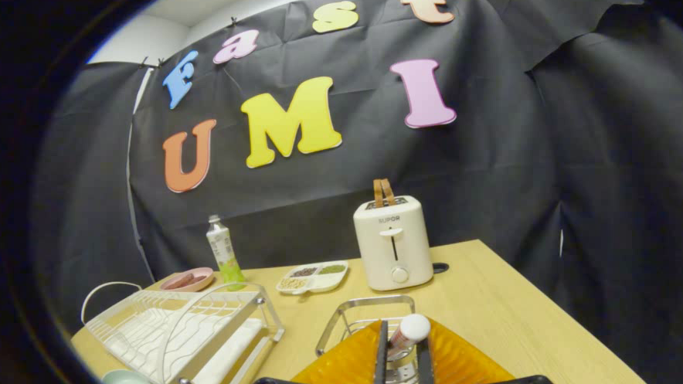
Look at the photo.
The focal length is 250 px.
> At what distance from the camera does point (464, 113) appear?
68.7 centimeters
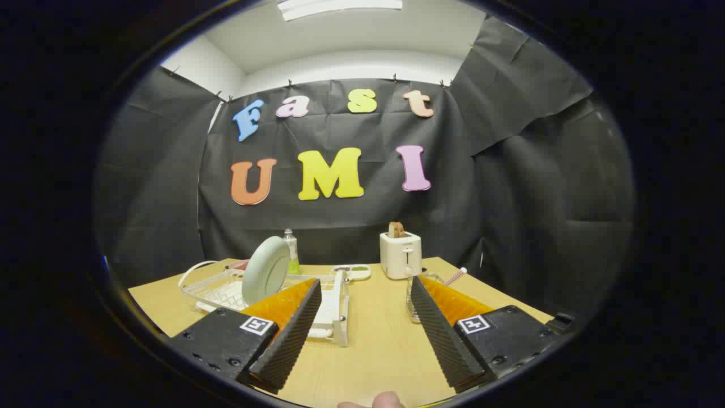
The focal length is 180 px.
> At what distance from the camera does the wooden table @ (374, 335) appear?
26.0 centimeters
